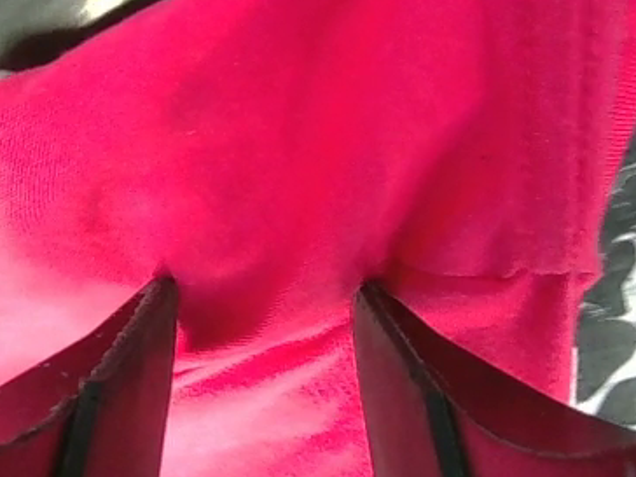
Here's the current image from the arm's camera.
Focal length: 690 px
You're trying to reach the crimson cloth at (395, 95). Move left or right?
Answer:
Right
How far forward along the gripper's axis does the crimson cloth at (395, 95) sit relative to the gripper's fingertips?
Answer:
0.4 in
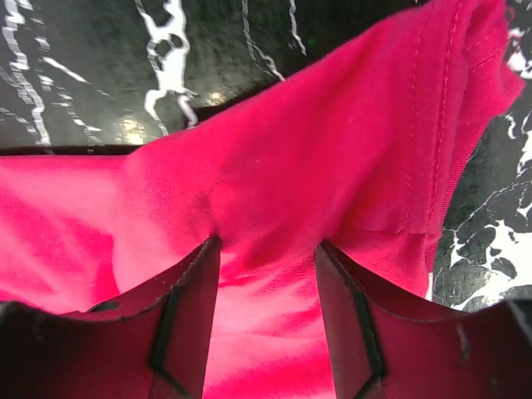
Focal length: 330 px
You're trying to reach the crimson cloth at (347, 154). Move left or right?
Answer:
Right
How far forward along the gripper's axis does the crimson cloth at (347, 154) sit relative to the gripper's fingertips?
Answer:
0.4 in
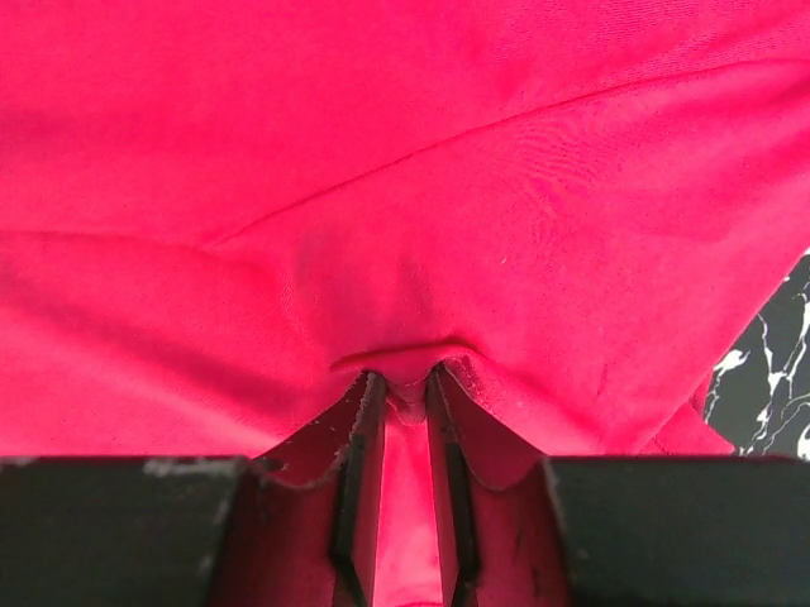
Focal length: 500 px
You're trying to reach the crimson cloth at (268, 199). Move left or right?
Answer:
Left
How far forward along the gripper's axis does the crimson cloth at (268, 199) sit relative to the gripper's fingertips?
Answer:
0.7 in
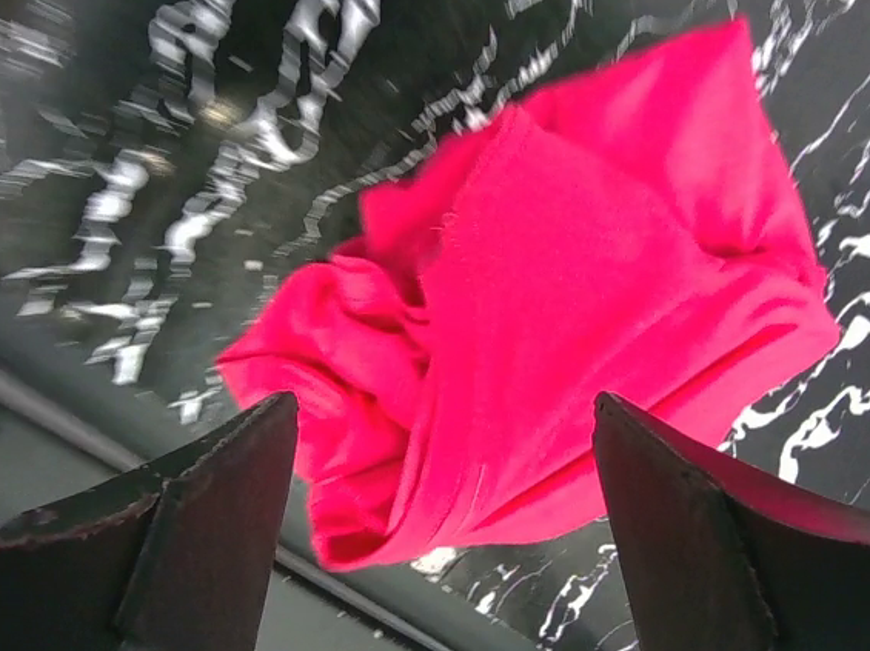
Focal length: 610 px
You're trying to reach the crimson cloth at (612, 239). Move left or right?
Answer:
Right
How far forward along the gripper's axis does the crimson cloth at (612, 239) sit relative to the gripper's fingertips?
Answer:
4.1 in
